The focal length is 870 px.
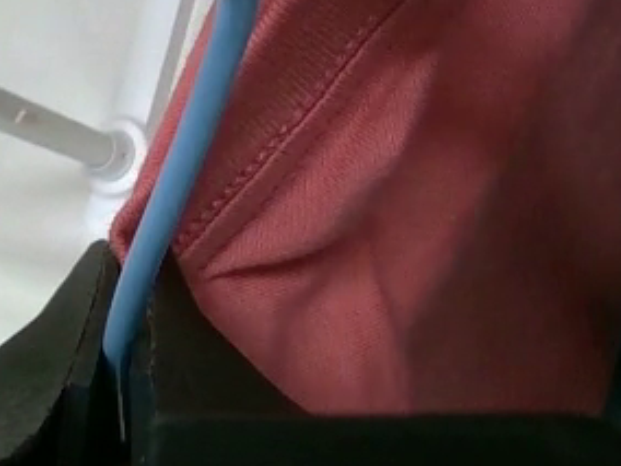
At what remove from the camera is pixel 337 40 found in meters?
0.132

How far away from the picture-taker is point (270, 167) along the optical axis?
134 mm

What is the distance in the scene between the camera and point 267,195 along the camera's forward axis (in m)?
0.136

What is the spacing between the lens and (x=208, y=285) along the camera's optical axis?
0.455 ft

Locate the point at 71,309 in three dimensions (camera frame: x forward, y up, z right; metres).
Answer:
(0.106, -0.010, -0.030)

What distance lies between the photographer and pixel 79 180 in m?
0.634

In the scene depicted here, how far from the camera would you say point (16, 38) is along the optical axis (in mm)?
681

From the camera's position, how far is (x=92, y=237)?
1.992 ft

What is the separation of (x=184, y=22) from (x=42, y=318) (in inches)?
21.01

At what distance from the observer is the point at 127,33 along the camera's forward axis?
2.094 ft

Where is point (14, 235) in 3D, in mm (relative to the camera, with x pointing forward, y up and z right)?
(650, -3, -229)

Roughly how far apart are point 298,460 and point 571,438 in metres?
0.011
